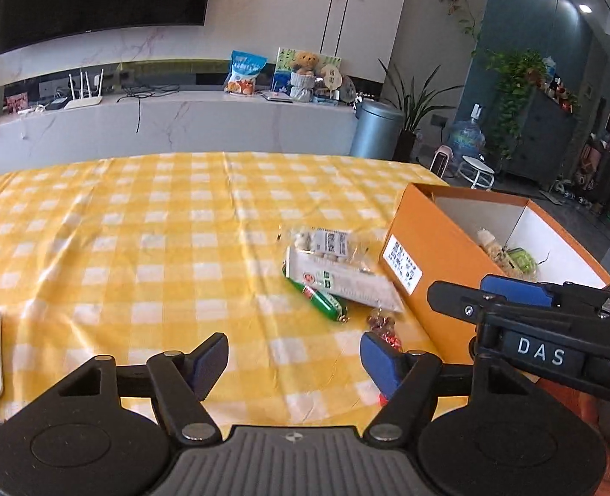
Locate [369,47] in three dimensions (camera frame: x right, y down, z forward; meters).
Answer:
(0.413, -1.255, 1.680)

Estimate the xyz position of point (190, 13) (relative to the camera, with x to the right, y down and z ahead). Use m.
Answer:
(-0.542, -1.162, 1.178)

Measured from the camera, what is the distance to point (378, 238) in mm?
447

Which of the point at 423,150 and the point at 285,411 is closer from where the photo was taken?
the point at 285,411

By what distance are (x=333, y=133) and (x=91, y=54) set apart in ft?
4.69

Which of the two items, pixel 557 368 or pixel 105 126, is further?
pixel 105 126

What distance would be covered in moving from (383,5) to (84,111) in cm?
178.7

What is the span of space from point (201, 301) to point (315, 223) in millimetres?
208

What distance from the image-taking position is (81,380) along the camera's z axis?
0.07 m

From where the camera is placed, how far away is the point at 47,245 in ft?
0.99

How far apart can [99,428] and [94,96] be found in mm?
1795

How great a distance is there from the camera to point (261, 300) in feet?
1.02

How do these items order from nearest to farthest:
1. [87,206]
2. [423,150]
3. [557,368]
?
[557,368], [87,206], [423,150]

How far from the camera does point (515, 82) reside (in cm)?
194.0

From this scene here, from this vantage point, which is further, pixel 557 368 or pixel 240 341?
pixel 240 341

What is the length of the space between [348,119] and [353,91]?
259mm

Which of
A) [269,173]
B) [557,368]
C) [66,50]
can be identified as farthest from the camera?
[66,50]

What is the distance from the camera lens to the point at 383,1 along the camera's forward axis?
1.49 meters

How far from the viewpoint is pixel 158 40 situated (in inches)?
50.10

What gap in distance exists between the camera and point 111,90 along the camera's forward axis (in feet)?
4.31

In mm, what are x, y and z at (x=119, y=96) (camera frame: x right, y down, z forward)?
(-921, -779, 1278)

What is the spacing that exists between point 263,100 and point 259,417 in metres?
1.58

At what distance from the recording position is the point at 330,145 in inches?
68.78
